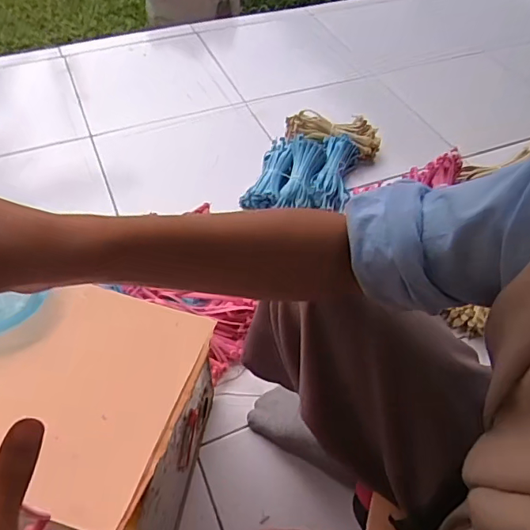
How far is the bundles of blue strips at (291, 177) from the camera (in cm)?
104.0
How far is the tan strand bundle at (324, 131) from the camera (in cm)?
113.3
